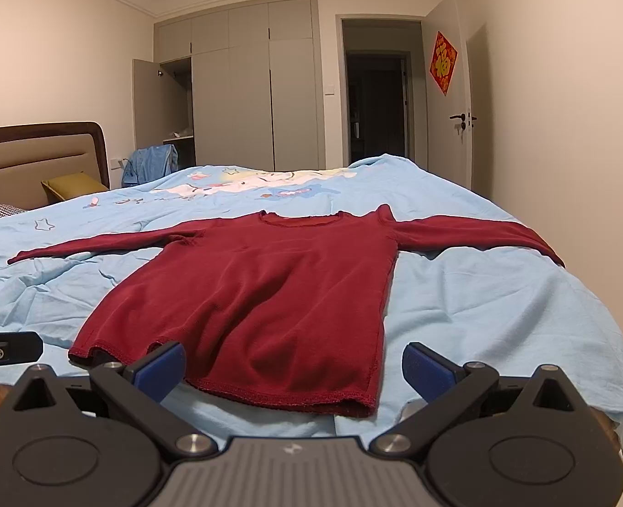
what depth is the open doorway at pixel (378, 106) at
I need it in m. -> Roughly 4.23 m
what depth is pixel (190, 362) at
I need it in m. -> Roughly 0.28 m
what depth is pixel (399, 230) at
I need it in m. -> Roughly 0.58 m
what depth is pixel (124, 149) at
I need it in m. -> Roughly 2.70 m
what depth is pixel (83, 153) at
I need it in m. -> Roughly 1.95 m
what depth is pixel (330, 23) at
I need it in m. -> Roughly 2.67 m
